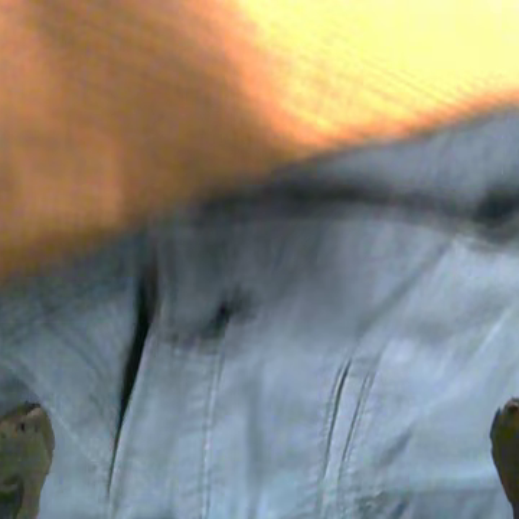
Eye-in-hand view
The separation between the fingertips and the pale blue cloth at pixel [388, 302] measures 168 mm.
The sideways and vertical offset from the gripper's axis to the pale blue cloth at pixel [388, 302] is 62 mm to the right and 58 mm down.
